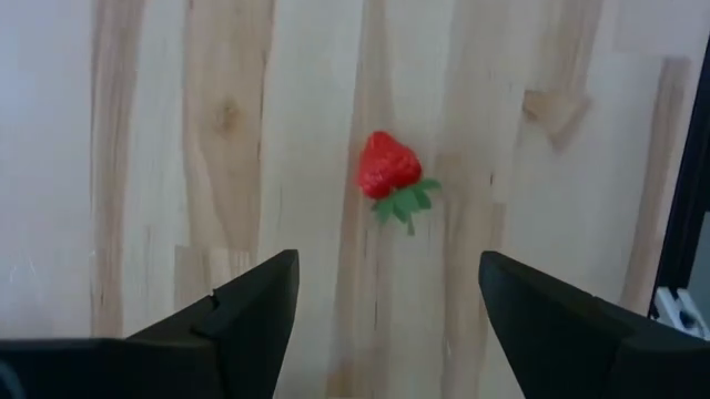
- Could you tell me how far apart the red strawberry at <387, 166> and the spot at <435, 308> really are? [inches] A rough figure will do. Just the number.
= 4
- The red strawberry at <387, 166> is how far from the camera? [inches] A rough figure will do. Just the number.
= 7
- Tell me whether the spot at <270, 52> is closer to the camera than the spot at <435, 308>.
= Yes.
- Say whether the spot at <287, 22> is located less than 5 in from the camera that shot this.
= No.
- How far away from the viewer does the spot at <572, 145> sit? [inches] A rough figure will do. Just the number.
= 8
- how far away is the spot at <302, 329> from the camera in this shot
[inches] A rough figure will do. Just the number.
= 8
